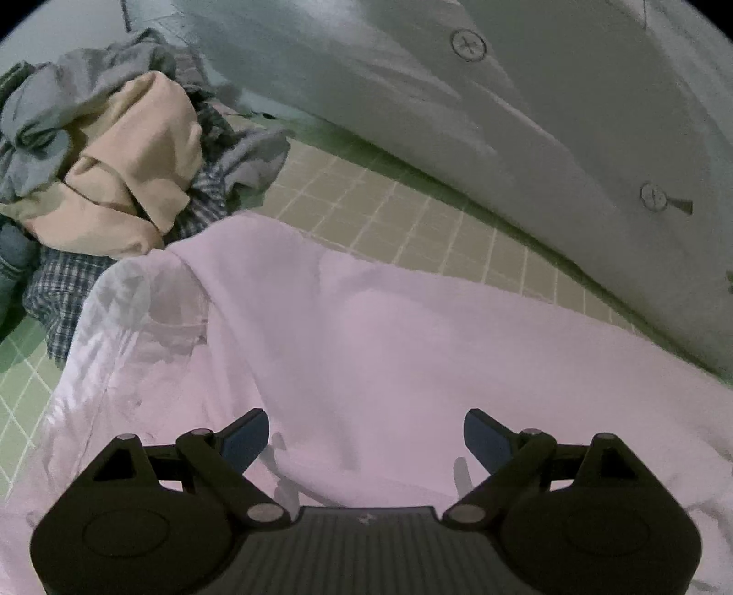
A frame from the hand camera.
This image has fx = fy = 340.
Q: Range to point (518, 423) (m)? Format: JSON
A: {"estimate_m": 0.219}
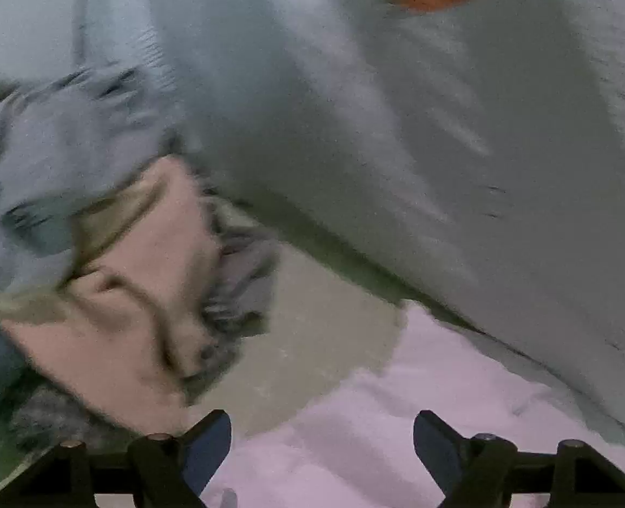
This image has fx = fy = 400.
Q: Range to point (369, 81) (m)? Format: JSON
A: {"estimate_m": 0.307}
